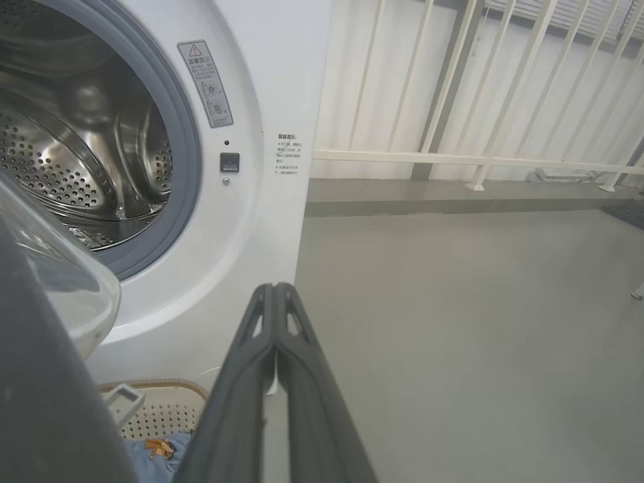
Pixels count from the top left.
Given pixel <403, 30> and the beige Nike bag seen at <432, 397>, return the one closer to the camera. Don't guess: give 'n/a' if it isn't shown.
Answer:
n/a
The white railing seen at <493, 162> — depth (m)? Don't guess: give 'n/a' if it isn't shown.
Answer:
Maybe 1.57 metres.
